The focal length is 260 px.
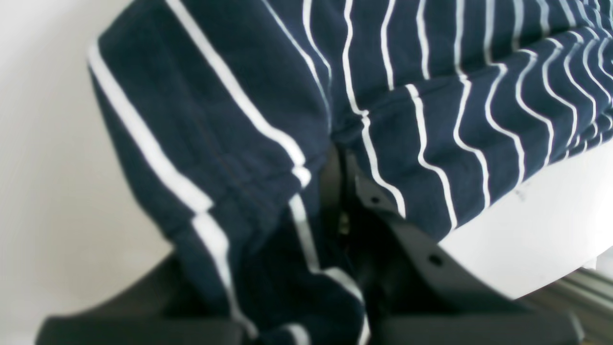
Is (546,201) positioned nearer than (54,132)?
No

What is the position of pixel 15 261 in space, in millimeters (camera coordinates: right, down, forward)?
(-160, 47, 137)

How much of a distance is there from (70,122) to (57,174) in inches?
1.12

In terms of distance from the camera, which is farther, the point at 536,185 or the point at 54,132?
the point at 536,185

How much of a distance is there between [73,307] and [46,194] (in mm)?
67

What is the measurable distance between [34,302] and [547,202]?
37.2cm

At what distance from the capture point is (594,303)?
28.8cm

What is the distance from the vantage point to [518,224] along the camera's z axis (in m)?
0.218

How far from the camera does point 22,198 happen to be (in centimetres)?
13.4

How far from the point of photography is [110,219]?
0.146m

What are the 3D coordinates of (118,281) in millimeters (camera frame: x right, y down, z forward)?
(-113, 62, 151)

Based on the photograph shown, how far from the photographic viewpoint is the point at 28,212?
13.6 centimetres

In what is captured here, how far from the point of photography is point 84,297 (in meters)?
0.148

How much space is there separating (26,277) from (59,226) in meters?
0.034

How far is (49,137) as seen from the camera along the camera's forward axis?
134 mm

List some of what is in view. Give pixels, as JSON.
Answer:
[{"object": "fabric", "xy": [215, 144]}]

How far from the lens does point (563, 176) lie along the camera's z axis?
22.4 centimetres

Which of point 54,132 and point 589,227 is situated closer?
point 54,132
